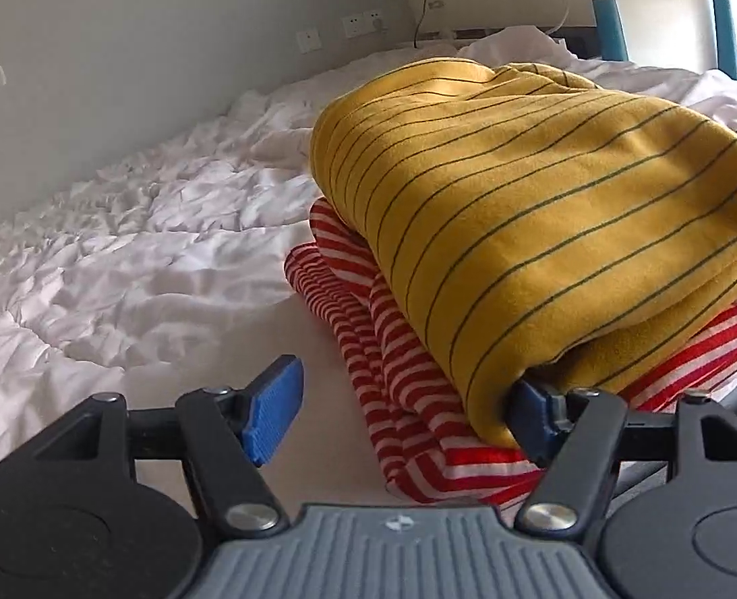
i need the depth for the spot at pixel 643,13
75.0cm or so.
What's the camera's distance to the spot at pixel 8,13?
That's 137.3cm.
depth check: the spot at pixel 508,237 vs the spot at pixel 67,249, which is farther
The more distant is the spot at pixel 67,249.
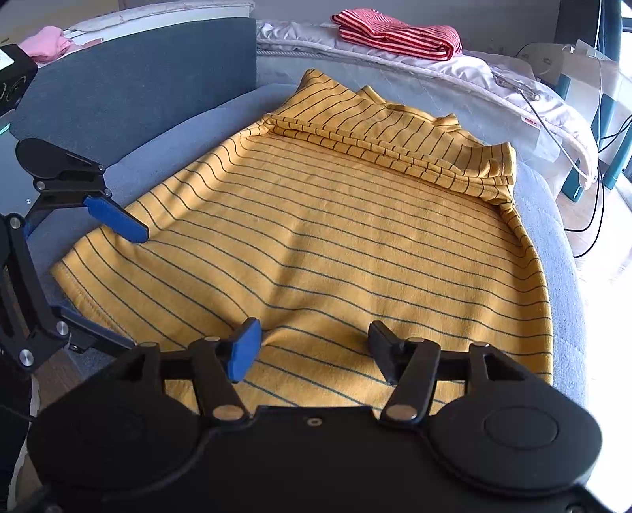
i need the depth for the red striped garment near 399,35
35.4cm or so.
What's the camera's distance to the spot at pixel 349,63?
That's 45.5cm.
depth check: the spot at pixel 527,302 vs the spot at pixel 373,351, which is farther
The more distant is the spot at pixel 527,302.
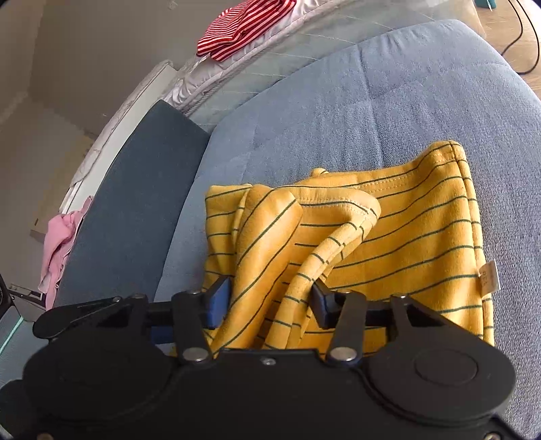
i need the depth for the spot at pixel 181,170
50.9cm or so.
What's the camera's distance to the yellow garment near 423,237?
That's 12.4cm.
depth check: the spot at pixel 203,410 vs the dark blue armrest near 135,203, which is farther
The more distant is the dark blue armrest near 135,203.
